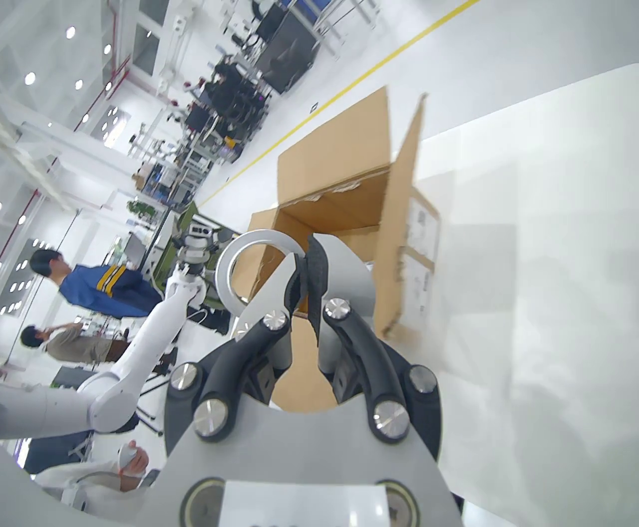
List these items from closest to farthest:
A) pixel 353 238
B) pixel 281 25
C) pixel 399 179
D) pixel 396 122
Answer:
1. pixel 399 179
2. pixel 353 238
3. pixel 396 122
4. pixel 281 25

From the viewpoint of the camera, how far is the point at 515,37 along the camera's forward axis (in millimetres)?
1092

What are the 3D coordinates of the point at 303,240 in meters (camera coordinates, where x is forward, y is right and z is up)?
(0.606, -0.020, 0.031)

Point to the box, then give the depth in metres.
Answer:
(340, 149), 0.405 metres

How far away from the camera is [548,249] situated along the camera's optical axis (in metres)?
0.287

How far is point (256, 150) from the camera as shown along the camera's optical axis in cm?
397.7

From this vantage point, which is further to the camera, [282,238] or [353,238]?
[353,238]

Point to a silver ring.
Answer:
[260,237]

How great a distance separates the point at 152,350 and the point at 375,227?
0.600 m

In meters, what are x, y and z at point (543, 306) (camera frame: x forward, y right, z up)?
(0.273, 0.290, -0.067)

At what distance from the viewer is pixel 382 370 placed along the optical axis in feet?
0.214

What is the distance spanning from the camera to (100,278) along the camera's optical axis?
146.2 cm

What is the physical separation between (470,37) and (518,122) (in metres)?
1.631

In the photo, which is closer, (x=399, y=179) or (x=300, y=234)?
(x=399, y=179)

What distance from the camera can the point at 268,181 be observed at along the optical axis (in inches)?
118.97

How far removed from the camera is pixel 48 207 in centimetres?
492.3

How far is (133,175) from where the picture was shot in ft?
16.045

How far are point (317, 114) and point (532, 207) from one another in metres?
2.886

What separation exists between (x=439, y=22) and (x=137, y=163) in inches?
231.57
